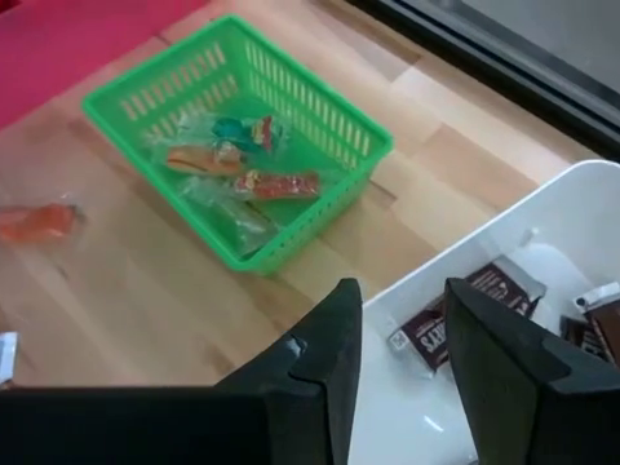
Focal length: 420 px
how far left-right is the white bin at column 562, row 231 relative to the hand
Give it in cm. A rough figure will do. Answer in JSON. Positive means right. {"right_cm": 10}
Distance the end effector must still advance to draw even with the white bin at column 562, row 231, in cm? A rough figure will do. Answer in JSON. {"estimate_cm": 14}
